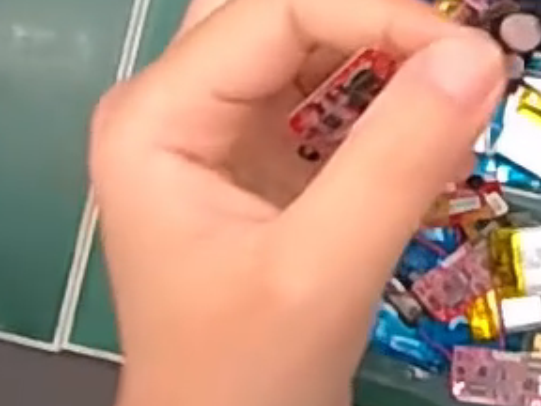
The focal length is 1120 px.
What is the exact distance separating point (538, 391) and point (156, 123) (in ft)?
0.470

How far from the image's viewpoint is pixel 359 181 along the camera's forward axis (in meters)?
0.187

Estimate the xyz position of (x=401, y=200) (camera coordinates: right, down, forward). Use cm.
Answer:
(2.2, 0.0, 18.9)

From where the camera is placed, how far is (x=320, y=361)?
0.640 feet

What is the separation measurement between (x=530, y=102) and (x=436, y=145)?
0.124 metres

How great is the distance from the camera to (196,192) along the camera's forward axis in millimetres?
207

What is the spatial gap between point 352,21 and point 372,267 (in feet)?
0.145

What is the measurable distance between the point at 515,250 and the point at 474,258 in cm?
1.3

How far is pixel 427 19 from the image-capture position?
0.196 m

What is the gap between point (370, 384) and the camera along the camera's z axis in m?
0.310

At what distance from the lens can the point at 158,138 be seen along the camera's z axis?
20.7cm

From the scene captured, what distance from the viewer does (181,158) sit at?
207 millimetres

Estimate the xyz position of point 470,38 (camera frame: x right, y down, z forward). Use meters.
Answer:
(0.035, -0.029, 0.192)

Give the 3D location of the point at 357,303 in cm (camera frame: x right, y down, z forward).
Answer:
(1.5, 1.7, 19.2)

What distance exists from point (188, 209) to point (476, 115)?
55 mm

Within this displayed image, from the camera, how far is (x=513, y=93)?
305mm

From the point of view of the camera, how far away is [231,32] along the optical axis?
20.4 centimetres
